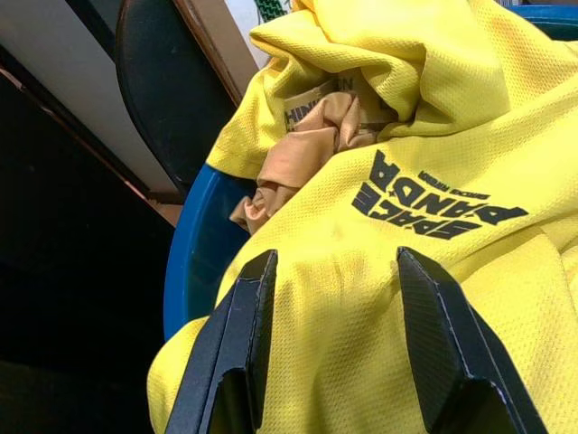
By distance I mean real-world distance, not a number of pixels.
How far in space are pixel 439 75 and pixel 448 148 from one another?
0.035 meters

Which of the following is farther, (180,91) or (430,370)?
(180,91)

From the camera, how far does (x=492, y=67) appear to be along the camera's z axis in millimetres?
163

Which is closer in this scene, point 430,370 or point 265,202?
point 430,370

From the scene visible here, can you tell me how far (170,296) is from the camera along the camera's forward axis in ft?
0.695

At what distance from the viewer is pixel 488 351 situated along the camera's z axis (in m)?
0.070

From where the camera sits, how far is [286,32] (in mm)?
204

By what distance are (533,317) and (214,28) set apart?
0.989ft

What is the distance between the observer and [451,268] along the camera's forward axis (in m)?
0.128

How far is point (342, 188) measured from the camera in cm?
18.7

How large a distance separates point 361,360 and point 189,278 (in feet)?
0.436

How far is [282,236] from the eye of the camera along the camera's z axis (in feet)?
0.596

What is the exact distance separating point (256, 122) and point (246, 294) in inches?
6.29

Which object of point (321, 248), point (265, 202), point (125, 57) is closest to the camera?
point (321, 248)

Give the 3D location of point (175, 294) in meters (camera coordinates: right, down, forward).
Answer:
(-0.066, 0.044, 0.211)

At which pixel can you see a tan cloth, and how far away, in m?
[302, 149], 0.204 m

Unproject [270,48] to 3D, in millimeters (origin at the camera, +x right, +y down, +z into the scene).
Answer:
(-13, -98, 214)

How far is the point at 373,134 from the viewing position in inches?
8.14

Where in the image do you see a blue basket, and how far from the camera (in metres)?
[200,253], 0.226 metres
